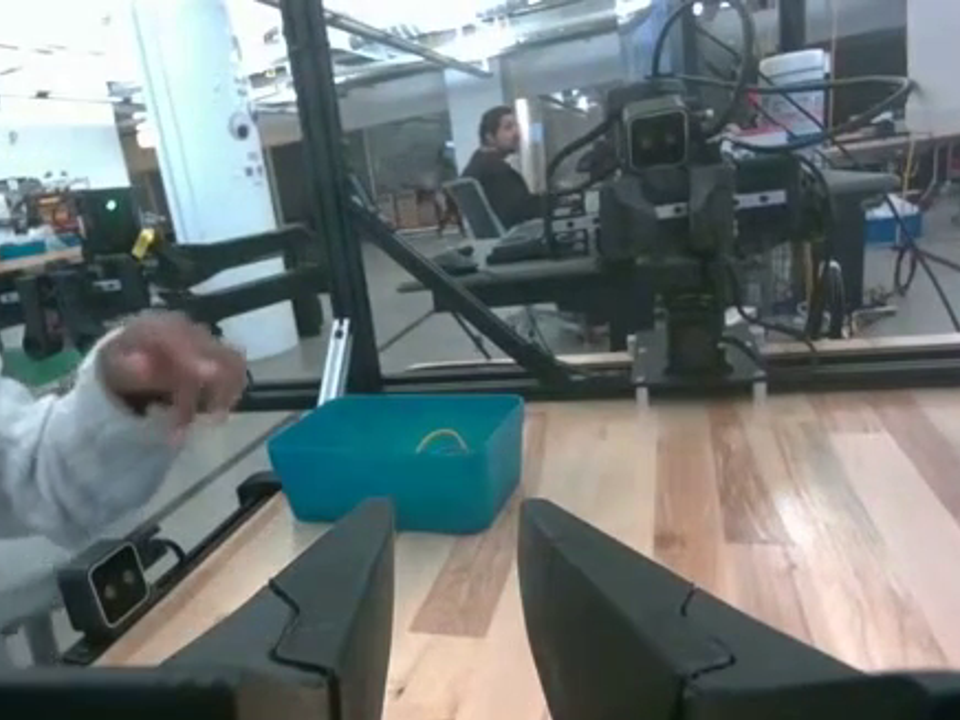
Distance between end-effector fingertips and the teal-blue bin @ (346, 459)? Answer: 43.5 cm
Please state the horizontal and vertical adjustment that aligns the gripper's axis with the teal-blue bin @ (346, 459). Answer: left by 4.6 cm; down by 17.6 cm
